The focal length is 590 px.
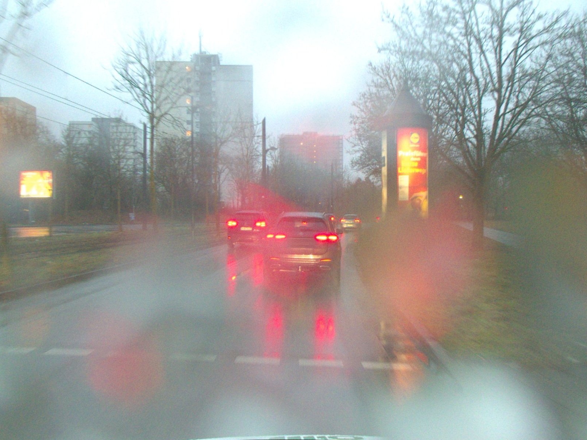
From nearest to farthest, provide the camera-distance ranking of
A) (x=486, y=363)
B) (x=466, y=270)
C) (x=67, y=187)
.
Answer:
(x=486, y=363) → (x=466, y=270) → (x=67, y=187)

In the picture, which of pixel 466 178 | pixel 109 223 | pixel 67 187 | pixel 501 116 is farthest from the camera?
pixel 109 223

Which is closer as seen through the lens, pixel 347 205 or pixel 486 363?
pixel 486 363

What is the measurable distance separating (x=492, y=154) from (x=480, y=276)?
32.4ft

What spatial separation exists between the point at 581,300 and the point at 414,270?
547 centimetres

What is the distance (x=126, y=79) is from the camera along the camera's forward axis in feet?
68.0

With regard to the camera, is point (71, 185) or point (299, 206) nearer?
point (299, 206)

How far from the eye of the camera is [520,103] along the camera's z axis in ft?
66.5

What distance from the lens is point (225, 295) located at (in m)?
12.9

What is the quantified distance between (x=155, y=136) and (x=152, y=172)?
4.24 feet

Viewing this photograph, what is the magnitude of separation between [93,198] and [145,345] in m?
69.8

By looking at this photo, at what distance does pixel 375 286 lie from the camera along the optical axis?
1338 centimetres

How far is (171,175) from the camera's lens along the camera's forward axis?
52.8 meters

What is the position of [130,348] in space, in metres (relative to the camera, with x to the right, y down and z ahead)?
(-1.95, 1.46, 7.07)

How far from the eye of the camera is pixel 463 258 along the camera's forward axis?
19.0 meters

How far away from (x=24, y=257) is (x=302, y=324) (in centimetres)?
1074

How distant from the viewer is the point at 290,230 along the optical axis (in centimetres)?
1318

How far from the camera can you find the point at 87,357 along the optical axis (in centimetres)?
656

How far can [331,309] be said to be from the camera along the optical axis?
1309 cm

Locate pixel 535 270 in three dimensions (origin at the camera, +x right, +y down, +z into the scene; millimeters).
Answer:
(5731, 1145, 14118)

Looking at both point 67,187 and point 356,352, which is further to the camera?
point 67,187

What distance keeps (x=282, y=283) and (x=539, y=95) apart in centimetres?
1172

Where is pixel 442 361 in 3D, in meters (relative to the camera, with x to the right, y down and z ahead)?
(1.66, 1.50, 6.63)
